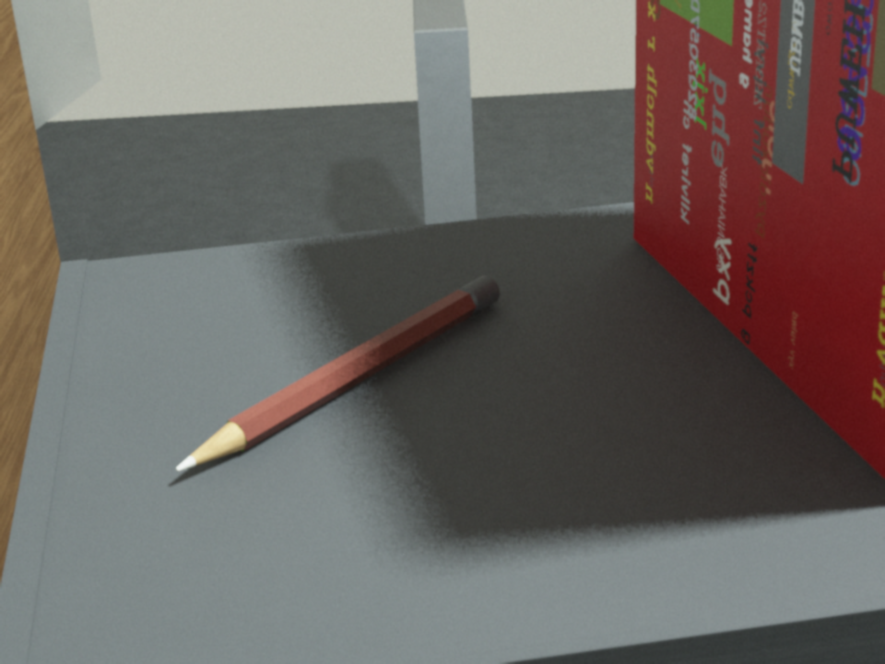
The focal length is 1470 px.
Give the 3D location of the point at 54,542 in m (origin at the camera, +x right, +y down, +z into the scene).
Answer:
(-0.089, 0.048, 0.339)

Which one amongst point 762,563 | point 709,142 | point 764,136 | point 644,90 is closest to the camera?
point 762,563

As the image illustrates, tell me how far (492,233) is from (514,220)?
12 mm

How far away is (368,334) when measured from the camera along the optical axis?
42.3 centimetres

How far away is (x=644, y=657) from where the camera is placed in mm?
298

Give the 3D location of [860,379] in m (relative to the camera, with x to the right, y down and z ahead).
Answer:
(0.098, 0.011, 0.346)

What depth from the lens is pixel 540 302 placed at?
435mm

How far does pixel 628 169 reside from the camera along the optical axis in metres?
4.398

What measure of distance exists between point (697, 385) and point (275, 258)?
0.502 ft

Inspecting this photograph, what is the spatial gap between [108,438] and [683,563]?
0.152 meters

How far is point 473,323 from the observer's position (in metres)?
0.426

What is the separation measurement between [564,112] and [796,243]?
15.044ft

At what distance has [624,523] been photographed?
1.095ft

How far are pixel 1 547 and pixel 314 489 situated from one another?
229.5cm

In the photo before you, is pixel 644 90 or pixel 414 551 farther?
pixel 644 90

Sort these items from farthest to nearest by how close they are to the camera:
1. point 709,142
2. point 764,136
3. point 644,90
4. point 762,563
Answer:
1. point 644,90
2. point 709,142
3. point 764,136
4. point 762,563

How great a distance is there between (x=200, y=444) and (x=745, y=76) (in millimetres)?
167

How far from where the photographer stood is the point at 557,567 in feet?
1.051

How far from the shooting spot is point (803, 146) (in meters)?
0.353

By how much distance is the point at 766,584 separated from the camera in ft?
1.022

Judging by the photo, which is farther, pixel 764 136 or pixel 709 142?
pixel 709 142

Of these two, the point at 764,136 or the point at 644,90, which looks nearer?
the point at 764,136

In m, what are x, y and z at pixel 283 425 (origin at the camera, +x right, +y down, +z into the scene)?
(-0.041, 0.024, 0.377)
